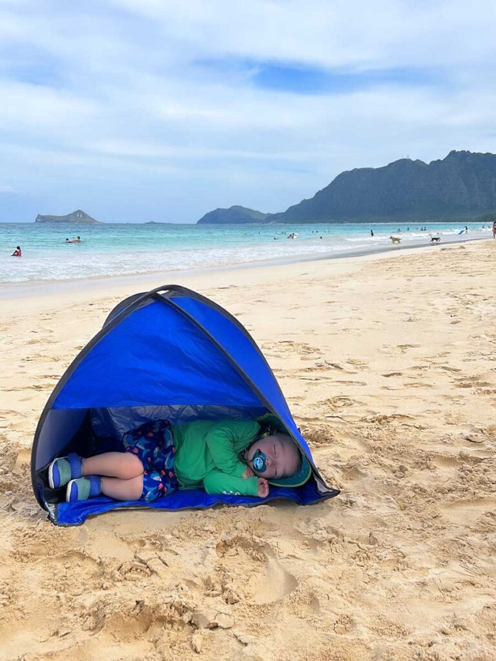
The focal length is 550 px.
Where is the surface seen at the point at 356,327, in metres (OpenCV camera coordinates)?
(1.45, -0.04, 7.45)

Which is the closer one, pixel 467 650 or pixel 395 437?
pixel 467 650

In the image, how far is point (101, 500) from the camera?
130 inches

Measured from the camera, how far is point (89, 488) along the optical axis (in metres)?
3.31

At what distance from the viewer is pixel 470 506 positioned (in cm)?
314

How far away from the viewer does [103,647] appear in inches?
85.1

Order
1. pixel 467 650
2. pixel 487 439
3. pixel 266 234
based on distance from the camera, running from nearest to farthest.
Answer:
pixel 467 650, pixel 487 439, pixel 266 234

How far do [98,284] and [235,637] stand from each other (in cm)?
1286

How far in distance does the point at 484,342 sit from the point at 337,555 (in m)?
4.29

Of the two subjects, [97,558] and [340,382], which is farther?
[340,382]

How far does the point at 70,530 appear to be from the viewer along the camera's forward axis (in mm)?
3025

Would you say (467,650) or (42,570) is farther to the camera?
(42,570)

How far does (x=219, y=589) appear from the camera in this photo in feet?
8.25

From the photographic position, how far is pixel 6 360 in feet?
20.8

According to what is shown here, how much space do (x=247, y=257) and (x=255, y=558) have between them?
75.4ft

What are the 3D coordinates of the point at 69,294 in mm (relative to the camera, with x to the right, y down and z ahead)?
(-3879, -779, 12055)

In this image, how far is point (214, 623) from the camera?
228 centimetres

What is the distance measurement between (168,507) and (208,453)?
0.42 metres

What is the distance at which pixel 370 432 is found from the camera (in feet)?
13.5

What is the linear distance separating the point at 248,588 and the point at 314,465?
0.97 meters

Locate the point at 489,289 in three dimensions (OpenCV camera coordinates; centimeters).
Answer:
(433, -74, 996)

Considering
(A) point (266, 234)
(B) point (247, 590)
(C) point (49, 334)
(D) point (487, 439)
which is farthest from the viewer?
(A) point (266, 234)

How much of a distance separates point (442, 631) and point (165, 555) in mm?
1335
